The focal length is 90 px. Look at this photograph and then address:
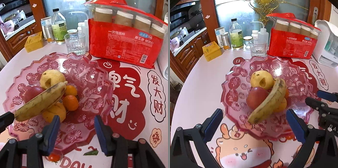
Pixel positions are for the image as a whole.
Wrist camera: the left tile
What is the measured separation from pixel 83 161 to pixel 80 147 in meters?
0.03

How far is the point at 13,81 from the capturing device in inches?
12.42

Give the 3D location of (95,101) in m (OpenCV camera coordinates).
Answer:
(0.026, 0.041, 0.211)

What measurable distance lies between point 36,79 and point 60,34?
27.9 centimetres

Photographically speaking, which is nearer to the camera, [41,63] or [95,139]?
[95,139]

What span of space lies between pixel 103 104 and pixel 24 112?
0.16 metres

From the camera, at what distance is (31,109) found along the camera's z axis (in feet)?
0.49

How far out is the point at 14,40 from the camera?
0.94 m

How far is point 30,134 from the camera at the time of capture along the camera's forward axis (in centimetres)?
15.2

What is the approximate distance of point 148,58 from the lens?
292mm

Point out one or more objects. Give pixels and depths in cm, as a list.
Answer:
- yellow pear (52, 78): 22.6 cm
- green scrap (90, 152): 17.0 cm
- cherry tomato (54, 157): 14.6 cm
- spotted banana (41, 104): 15.5 cm
- pink plastic fruit bowl (92, 79): 24.7 cm
- red apple (34, 92): 19.3 cm

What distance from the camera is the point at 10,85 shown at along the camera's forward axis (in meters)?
0.30

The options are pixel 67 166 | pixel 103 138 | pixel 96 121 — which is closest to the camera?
pixel 103 138

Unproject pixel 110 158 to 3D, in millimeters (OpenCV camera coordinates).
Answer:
(67, 168, 158)

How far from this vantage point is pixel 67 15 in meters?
0.42

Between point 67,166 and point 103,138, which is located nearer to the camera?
point 103,138

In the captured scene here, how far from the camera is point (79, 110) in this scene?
0.744 ft

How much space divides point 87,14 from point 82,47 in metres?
0.17
